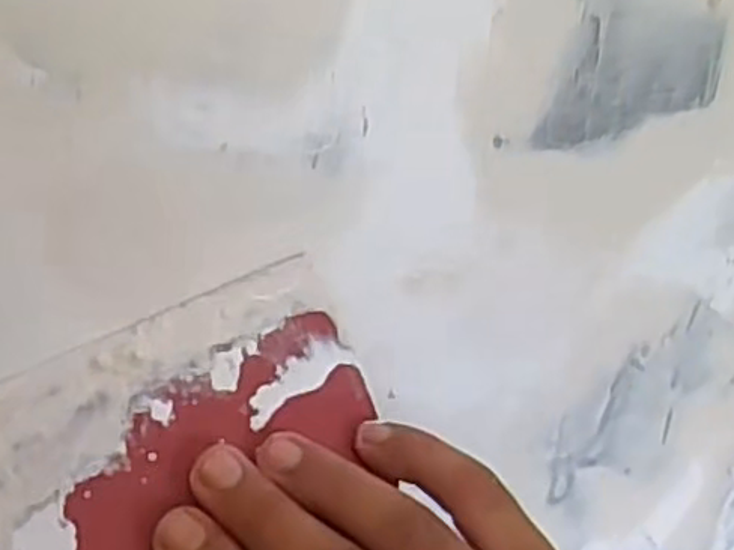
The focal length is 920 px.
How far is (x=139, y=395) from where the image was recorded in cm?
26.8

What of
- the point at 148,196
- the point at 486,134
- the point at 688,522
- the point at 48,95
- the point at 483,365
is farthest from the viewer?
the point at 688,522

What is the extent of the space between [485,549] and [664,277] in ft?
0.71

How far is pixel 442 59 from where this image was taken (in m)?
0.31

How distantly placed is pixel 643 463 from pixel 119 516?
30.7 cm

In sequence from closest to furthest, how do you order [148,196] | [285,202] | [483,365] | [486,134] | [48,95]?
[48,95] → [148,196] → [285,202] → [486,134] → [483,365]

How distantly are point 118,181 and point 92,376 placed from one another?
2.20 inches

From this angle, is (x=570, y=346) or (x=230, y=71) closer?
(x=230, y=71)

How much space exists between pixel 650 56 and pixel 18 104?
24.8cm

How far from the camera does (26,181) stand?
0.24 meters

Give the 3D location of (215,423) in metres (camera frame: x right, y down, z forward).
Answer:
(-0.043, 0.043, 0.271)

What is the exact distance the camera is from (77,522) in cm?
25.1

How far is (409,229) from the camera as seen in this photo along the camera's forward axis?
32.7cm

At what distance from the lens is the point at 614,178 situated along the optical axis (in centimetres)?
37.8

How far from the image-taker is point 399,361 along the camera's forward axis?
1.141 feet

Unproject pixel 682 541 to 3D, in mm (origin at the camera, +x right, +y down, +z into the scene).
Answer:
(189, 160, 543)

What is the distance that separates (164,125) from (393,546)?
0.13m

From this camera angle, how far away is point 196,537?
24.4 cm

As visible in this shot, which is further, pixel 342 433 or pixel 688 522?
pixel 688 522

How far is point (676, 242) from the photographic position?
425mm

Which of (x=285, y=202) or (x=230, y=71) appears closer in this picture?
(x=230, y=71)

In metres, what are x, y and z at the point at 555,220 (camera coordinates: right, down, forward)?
(0.077, -0.022, 0.366)

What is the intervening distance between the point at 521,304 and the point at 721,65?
0.14 meters
